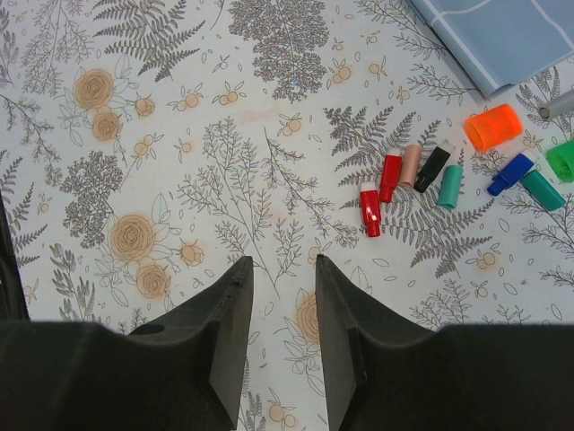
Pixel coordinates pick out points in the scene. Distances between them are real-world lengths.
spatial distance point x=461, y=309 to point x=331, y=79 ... 203mm
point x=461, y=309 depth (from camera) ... 247mm
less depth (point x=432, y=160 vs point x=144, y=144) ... Point x=432, y=160
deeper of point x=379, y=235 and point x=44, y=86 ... Point x=44, y=86
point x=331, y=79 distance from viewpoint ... 290mm
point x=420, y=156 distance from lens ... 262mm
